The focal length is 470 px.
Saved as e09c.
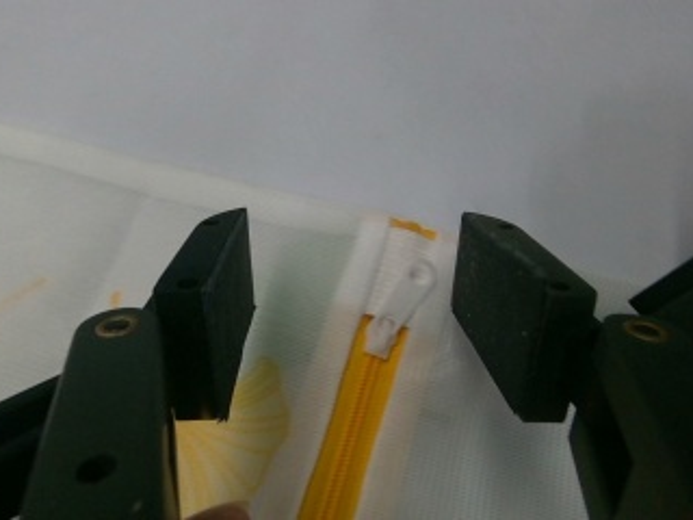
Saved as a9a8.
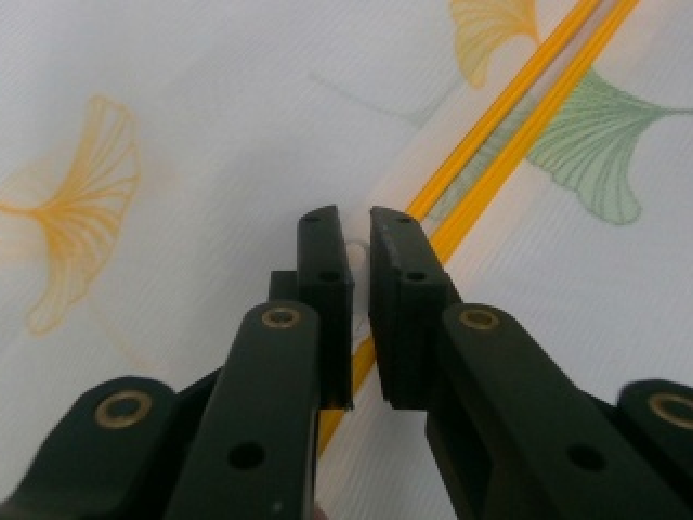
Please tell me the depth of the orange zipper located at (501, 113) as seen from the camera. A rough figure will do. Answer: It's 13 cm away.
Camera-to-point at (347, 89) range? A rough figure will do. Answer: Maybe 13 cm.
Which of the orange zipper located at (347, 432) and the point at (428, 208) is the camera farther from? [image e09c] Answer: The point at (428, 208) is further away.
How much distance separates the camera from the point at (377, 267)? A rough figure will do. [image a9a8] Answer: I'd estimate 9 cm.
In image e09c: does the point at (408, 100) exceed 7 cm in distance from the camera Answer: yep
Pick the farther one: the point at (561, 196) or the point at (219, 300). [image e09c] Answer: Farther: the point at (561, 196)
